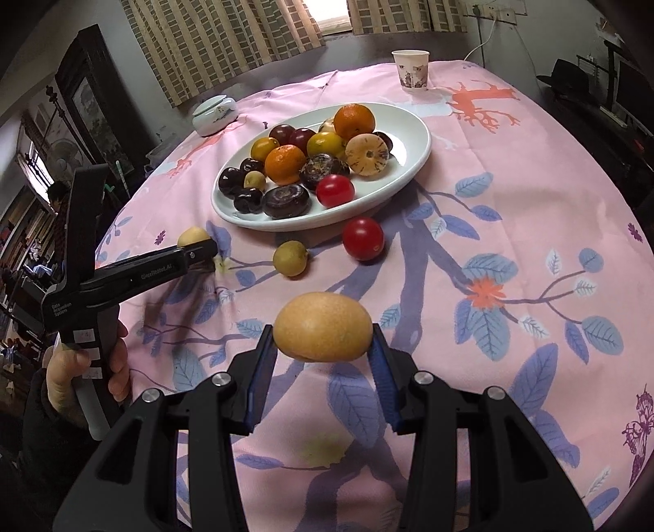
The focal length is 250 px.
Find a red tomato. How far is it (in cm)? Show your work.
Pixel: (363, 238)
Edge pixels: (354, 219), (373, 259)
Size in pixels = √((373 - 354)² + (259 - 219)²) = 44 px
Actual size ≈ 3.2 cm
Distance from the camera = focal length × actual size / size in pixels = 250 × 3.2 / 44 = 18.2 cm
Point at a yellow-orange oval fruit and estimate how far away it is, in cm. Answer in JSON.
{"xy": [323, 327], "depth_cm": 9.5}
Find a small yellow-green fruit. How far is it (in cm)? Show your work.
Pixel: (290, 258)
Edge pixels: (278, 272), (304, 246)
Size in pixels = √((304 - 278)² + (272 - 246)²) = 37 px
Actual size ≈ 2.8 cm
Distance from the camera = focal length × actual size / size in pixels = 250 × 2.8 / 37 = 18.9 cm
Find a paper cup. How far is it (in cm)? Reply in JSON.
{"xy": [411, 68], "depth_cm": 33.1}
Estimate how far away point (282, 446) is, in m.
0.121
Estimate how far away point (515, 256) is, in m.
0.143
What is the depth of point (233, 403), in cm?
6.7
